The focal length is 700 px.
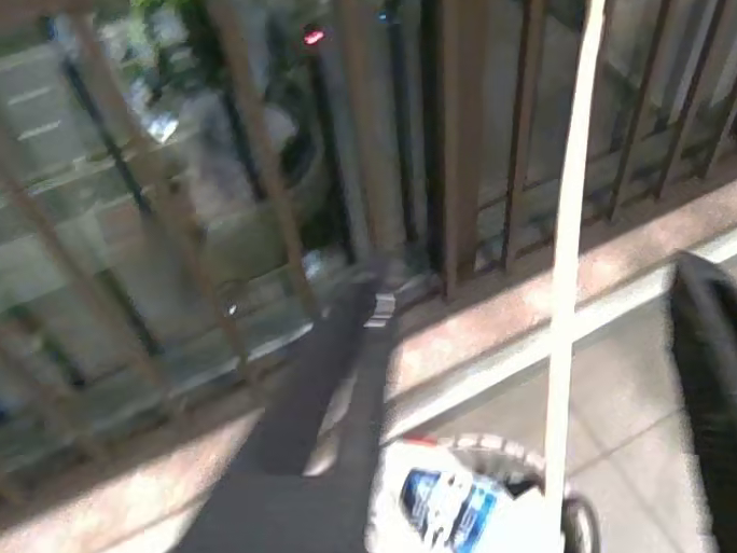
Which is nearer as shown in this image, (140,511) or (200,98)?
(200,98)

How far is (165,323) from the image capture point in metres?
1.103

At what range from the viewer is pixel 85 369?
109.5 cm

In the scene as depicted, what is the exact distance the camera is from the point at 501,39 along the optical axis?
3.200 ft

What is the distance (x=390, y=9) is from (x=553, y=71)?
0.311 metres

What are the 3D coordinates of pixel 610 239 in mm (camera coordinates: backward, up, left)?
(-1431, 78, -513)

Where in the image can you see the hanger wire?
[566,281]

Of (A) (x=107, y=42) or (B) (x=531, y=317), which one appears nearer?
(A) (x=107, y=42)

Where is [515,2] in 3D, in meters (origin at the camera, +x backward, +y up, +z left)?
(-0.946, 0.374, -0.202)

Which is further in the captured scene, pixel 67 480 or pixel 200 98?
pixel 67 480

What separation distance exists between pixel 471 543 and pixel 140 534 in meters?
0.577

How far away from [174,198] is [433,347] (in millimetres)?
600

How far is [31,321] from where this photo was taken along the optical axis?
984 mm

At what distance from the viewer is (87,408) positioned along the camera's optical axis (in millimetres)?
1167

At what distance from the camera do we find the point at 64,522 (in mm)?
1210

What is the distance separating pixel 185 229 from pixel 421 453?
0.474 meters

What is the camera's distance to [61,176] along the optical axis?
2.767ft

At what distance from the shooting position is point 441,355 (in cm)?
133.4

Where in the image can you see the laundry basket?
[483,442]
